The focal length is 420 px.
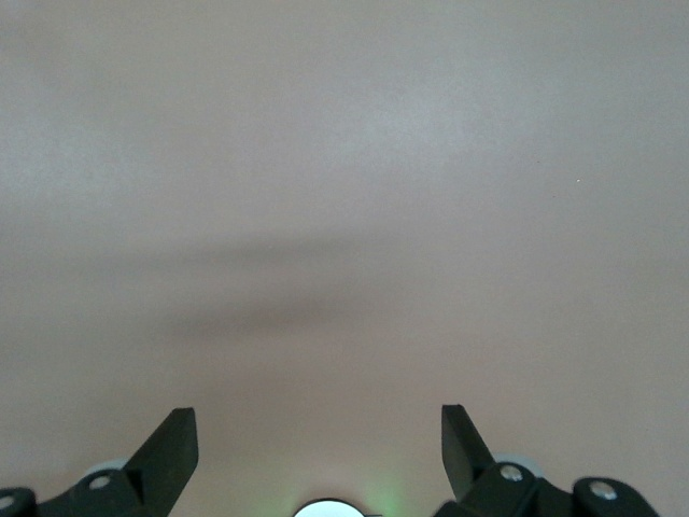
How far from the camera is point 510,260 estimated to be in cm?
63.0

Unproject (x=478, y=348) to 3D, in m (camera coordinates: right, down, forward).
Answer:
(0.209, 0.141, 0.662)

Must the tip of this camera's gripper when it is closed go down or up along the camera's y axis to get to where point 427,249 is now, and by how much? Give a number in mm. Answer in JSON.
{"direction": "up", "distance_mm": 76}

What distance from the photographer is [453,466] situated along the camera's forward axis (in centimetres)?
13.1

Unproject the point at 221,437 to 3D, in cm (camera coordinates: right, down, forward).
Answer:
(-21.6, 30.5, 71.2)

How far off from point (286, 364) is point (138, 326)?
24.9cm

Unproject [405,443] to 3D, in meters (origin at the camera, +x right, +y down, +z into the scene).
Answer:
(0.098, 0.310, 0.703)

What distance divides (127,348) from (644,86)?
872mm

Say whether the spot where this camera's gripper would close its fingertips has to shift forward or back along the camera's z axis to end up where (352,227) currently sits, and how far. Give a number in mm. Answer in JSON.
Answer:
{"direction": "forward", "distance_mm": 464}

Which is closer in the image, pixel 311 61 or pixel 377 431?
pixel 311 61

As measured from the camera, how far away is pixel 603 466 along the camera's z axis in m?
0.70

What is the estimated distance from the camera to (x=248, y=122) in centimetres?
59.9

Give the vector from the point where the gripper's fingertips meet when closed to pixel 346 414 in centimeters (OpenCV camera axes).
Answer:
(0.9, 19.7, 53.1)

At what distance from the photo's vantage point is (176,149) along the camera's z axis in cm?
60.9

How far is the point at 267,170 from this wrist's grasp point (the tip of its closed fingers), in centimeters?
50.0

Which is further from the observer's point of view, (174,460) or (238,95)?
(238,95)

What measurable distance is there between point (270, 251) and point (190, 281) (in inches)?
5.46

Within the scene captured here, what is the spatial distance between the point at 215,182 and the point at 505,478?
0.59 meters

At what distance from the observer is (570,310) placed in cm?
64.5

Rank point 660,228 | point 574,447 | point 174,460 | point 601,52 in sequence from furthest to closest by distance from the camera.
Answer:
point 574,447
point 660,228
point 601,52
point 174,460

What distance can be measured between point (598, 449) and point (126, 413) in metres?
0.80

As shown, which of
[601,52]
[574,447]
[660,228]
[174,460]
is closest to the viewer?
[174,460]

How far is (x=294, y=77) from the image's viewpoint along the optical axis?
58.4 centimetres

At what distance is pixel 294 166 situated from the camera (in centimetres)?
61.1

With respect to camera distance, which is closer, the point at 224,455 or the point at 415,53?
the point at 415,53

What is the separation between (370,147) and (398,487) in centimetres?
57.6

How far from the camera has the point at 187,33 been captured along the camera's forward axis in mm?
575
